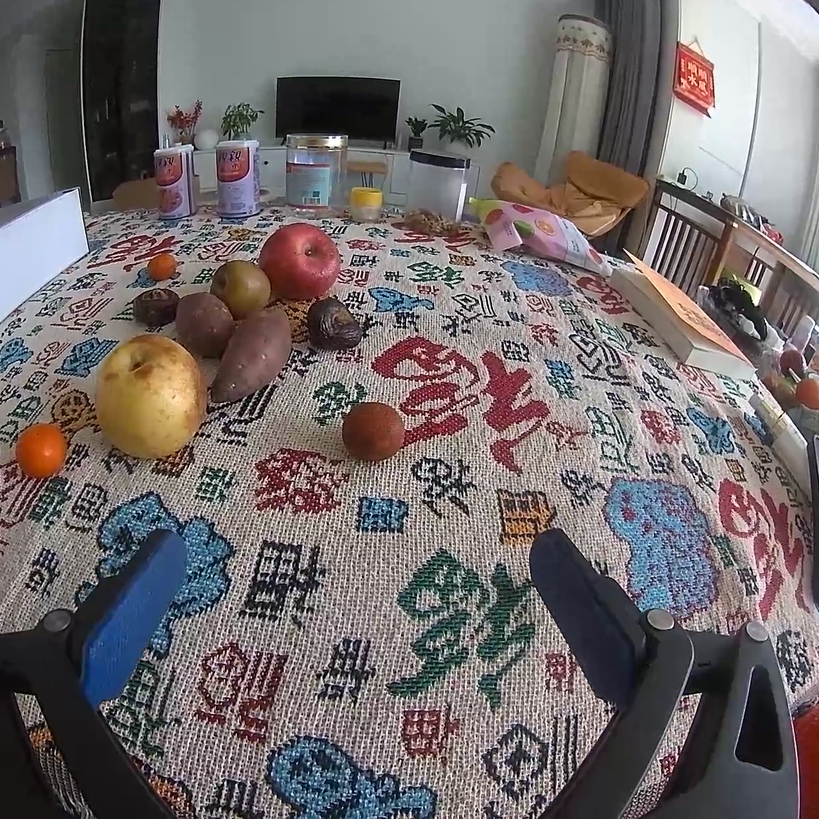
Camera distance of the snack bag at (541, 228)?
I'd say 46.5 cm.
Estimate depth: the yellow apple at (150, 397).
The camera is 17.5 cm from the yellow apple at (150, 397).
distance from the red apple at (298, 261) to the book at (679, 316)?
My estimate is 39.6 cm.
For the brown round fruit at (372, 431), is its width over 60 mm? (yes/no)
No.
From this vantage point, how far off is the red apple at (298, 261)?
Around 30.2 cm.
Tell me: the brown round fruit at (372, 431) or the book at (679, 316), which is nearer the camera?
It's the brown round fruit.
